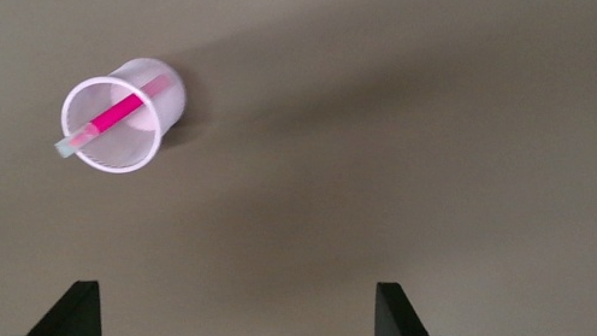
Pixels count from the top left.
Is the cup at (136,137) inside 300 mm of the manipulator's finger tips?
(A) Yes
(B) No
(B)
